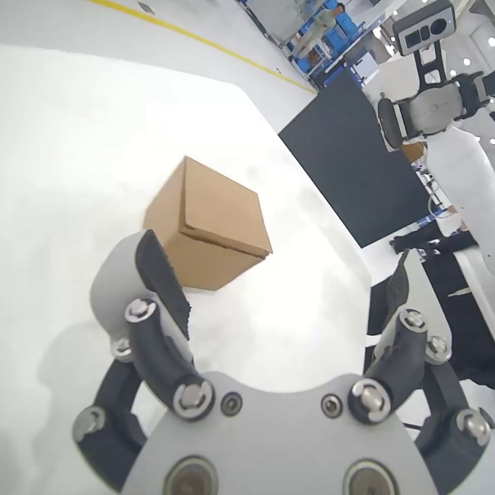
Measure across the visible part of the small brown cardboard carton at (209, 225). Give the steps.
Physical span ≈ 10.6 cm
Endpoints: (174, 170), (240, 274)
Span in pixels = √((240 - 174)² + (274 - 170)²) = 123 px
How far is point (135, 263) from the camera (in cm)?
8.5
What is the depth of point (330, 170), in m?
1.144
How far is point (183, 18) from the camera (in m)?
2.209
